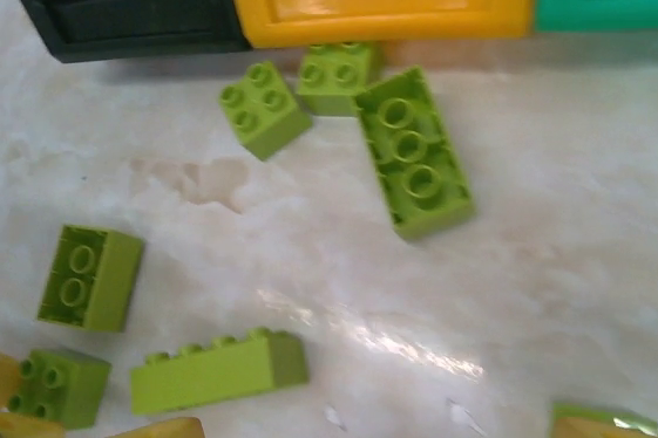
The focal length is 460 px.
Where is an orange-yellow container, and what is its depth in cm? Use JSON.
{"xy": [283, 13], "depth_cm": 19.1}
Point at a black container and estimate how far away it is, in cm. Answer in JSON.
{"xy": [181, 19], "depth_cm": 20.9}
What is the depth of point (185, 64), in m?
0.253
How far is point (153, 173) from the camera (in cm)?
24.4
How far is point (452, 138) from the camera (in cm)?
20.1
